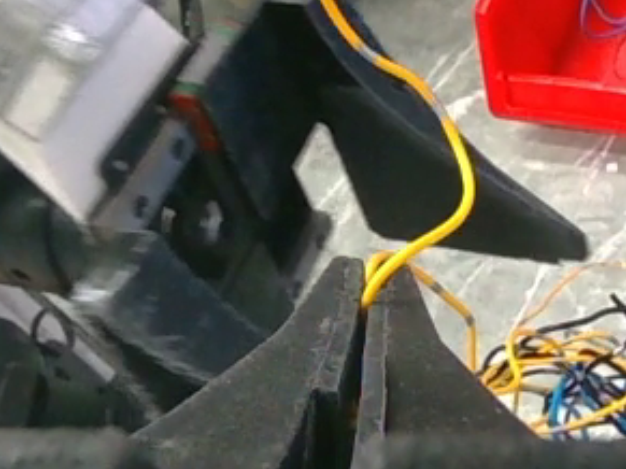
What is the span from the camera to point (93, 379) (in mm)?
657

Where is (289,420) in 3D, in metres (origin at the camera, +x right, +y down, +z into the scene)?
(-0.002, 0.016, 0.082)

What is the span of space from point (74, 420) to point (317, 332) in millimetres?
561

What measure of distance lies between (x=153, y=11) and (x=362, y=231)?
0.411 meters

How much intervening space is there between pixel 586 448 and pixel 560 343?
0.472m

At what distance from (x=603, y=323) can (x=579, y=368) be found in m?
0.031

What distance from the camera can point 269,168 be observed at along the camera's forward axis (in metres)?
0.268

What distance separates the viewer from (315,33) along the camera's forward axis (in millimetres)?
260

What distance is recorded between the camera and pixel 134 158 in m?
0.228

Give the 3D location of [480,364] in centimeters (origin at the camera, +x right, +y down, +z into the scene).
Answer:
(9.4, 7.1, 51.5)

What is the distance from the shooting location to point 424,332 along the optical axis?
0.356ft

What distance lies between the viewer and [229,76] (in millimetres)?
247

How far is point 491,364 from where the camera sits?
1.688 ft

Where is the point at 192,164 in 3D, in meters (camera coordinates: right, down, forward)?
(-0.031, -0.019, 0.250)

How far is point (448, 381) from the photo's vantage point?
9.2cm

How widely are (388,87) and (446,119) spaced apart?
0.022 m

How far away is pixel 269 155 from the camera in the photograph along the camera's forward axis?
0.878 ft

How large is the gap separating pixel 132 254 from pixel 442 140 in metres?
0.108
